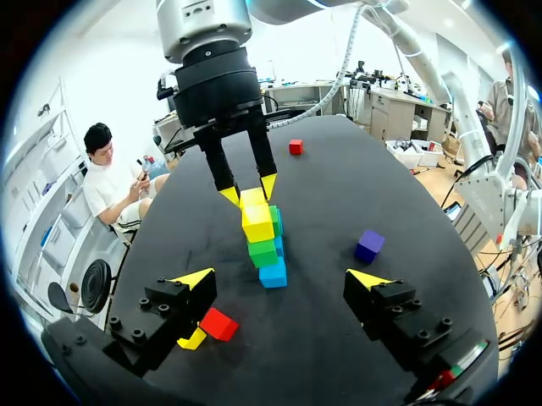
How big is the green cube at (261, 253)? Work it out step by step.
Actual size ≈ 3.0 cm
Endpoints: (250, 256), (276, 251)
Apparent size = √((276 - 250)² + (256 - 251)²) = 26 px
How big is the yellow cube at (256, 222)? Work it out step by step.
Actual size ≈ 4.1 cm
Endpoints: (254, 205), (260, 241)
Apparent size = √((260 - 254)² + (241 - 205)²) = 36 px
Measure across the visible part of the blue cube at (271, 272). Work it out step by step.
Actual size ≈ 3.3 cm
Endpoints: (259, 274), (286, 271)
Apparent size = √((286 - 259)² + (274 - 271)²) = 27 px
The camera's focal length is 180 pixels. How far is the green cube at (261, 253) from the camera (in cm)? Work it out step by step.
Distance = focal length × actual size / apparent size = 180 × 3.0 / 26 = 20.8 cm
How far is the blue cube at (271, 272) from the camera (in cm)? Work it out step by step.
Distance = focal length × actual size / apparent size = 180 × 3.3 / 27 = 22.0 cm
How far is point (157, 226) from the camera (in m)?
0.334
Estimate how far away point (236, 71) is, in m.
0.125
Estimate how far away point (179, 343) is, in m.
0.138
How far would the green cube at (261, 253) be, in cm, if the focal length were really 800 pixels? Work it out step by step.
Distance = focal length × actual size / apparent size = 800 × 3.0 / 26 = 92.3 cm
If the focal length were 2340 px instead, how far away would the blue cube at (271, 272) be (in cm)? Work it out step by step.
Distance = focal length × actual size / apparent size = 2340 × 3.3 / 27 = 286.0 cm
